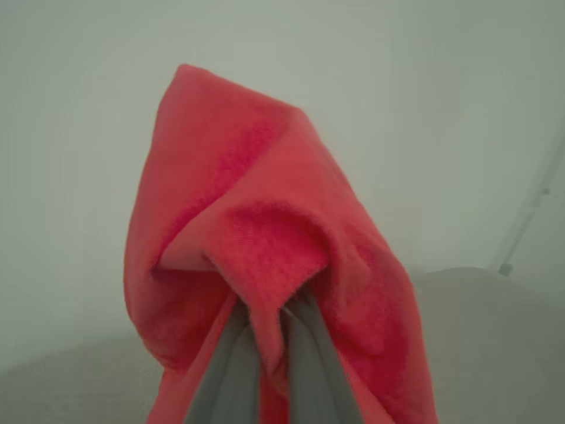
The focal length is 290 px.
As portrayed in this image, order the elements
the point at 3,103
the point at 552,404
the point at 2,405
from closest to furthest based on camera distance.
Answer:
the point at 2,405 < the point at 552,404 < the point at 3,103

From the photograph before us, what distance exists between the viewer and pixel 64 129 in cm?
33.8

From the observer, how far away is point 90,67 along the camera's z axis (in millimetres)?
327

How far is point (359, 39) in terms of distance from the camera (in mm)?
435

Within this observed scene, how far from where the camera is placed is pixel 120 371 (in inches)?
9.88

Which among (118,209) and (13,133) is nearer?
(13,133)

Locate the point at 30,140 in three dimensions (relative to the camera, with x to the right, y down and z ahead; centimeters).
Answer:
(-29.4, -8.4, 32.4)

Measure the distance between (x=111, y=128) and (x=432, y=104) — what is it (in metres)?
0.517

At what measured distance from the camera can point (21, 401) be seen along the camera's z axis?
21.6cm

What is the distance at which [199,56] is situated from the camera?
0.371 metres

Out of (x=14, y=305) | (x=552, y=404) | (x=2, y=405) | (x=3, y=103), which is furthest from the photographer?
(x=14, y=305)

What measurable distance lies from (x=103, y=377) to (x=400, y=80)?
56.2cm

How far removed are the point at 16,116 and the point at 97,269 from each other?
22.6 centimetres

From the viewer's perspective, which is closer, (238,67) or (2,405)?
(2,405)

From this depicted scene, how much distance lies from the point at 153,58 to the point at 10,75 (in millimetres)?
150

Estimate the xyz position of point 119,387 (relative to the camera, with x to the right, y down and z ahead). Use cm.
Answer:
(-14.4, 15.4, 23.4)

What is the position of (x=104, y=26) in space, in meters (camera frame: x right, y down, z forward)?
(-0.196, -0.205, 0.319)

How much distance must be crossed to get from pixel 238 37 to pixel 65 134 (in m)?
0.245

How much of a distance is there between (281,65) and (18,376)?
46.2 centimetres

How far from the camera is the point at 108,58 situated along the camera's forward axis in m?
0.332

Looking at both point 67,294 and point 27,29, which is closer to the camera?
point 27,29

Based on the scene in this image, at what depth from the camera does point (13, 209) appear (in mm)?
341

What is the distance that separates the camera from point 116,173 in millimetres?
386
